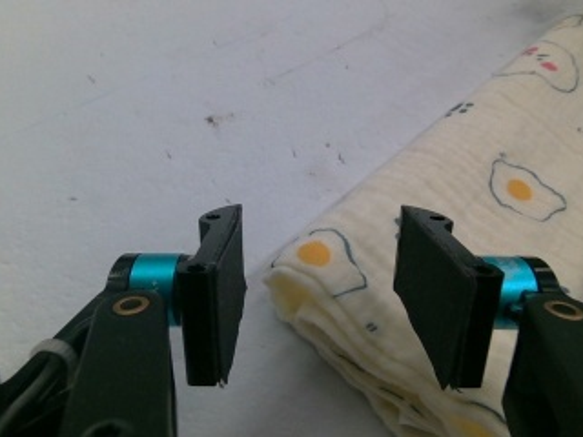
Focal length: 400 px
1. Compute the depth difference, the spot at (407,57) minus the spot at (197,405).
12.1 cm
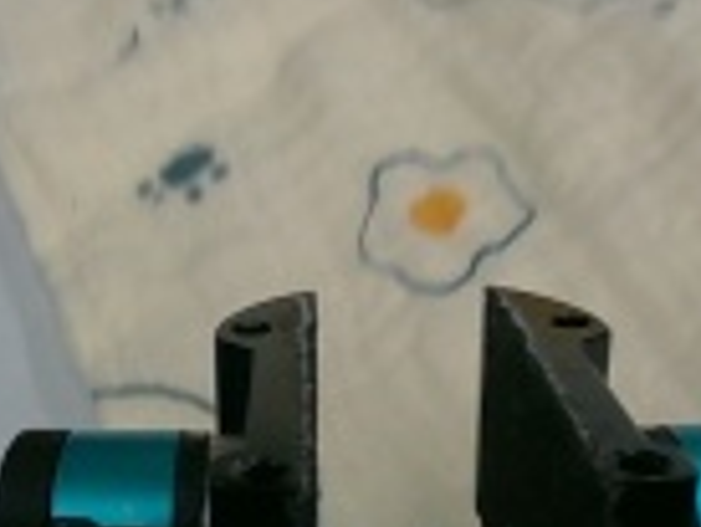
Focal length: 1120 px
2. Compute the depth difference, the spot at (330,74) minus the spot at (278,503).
13.9 cm
